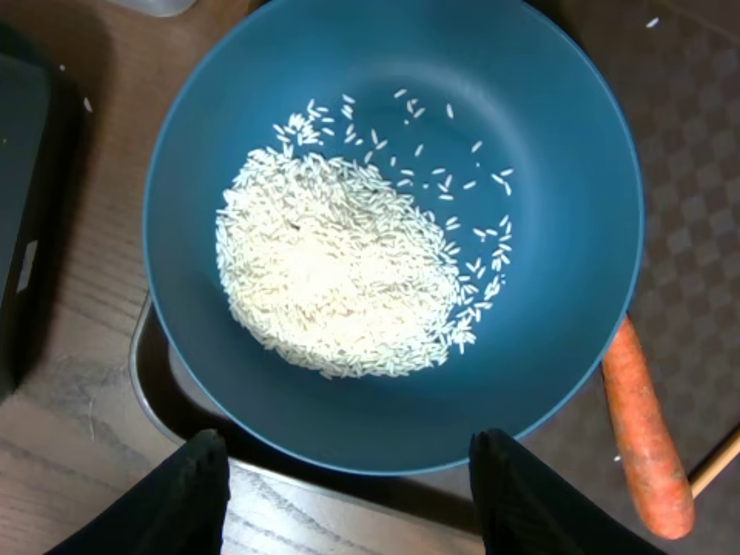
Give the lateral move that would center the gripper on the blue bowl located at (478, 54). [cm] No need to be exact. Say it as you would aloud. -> six centimetres to the right
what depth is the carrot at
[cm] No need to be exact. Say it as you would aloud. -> twenty-five centimetres
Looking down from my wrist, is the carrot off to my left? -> no
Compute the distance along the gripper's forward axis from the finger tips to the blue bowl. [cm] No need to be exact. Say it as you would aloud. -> sixteen centimetres
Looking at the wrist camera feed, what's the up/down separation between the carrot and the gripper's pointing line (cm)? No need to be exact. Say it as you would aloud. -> twelve centimetres down
